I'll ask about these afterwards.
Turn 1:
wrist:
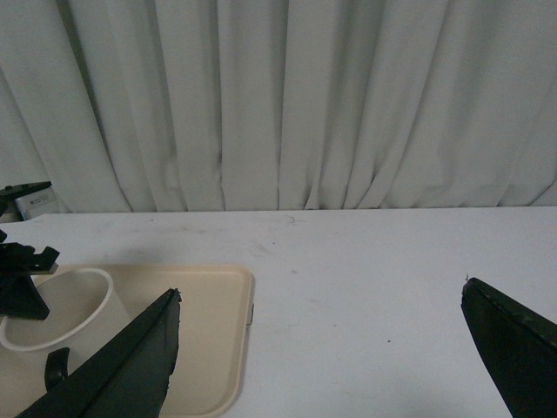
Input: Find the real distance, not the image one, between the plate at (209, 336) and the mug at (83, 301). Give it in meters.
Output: 0.14 m
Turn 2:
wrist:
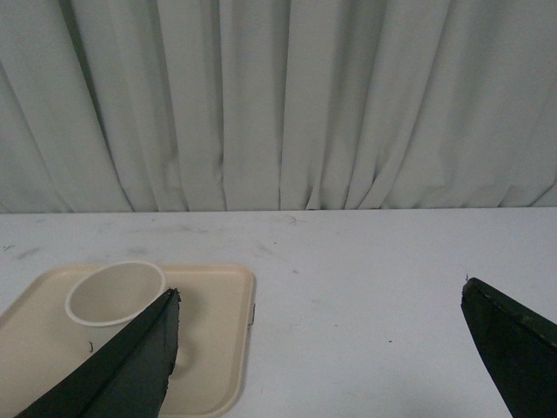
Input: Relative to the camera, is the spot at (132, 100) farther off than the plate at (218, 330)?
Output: Yes
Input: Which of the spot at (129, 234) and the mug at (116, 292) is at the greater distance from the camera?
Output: The spot at (129, 234)
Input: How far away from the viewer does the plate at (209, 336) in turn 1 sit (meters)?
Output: 0.40 m
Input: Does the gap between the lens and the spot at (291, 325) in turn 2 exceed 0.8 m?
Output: No
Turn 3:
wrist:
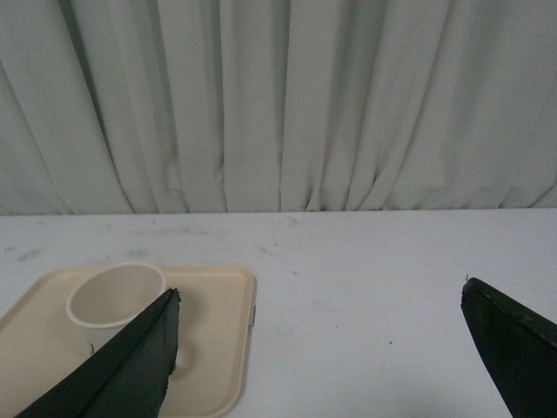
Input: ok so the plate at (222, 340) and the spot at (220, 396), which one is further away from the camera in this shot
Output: The plate at (222, 340)
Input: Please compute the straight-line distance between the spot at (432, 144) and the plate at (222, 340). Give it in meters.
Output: 0.45 m
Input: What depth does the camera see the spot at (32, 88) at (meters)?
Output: 0.50 m
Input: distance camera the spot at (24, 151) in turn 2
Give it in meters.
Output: 0.58 m
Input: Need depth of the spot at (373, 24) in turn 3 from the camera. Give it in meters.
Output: 0.48 m
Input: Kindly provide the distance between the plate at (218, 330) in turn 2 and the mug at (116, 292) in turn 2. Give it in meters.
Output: 0.13 m
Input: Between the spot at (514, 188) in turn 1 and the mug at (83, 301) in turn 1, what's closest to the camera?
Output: The mug at (83, 301) in turn 1
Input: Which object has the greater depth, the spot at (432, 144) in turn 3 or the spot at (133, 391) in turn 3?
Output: The spot at (432, 144) in turn 3
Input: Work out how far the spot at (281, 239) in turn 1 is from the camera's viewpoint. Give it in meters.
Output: 0.58 m
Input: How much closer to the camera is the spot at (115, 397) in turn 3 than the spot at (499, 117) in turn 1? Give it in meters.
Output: 0.47 m
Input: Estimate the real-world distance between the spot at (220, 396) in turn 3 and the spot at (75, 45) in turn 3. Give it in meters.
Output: 0.51 m
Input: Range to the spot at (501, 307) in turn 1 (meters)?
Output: 0.08 m
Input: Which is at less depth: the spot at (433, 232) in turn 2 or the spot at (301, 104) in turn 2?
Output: The spot at (301, 104) in turn 2
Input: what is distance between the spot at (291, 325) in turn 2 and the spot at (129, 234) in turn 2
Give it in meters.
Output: 0.34 m
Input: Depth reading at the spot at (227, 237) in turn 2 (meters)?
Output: 0.59 m
